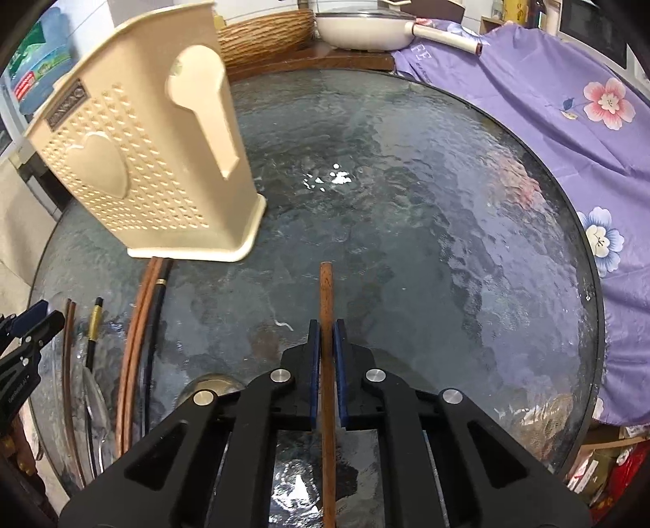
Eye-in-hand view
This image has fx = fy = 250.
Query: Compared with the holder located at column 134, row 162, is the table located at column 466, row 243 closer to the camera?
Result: Nope
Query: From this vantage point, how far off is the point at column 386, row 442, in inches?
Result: 1.9 inches
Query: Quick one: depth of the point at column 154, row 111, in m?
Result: 0.068 meters
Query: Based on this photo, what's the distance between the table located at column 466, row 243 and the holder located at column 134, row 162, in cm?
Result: 21.1 centimeters
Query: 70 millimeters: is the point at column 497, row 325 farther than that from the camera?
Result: Yep
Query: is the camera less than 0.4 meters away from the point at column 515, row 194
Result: Yep
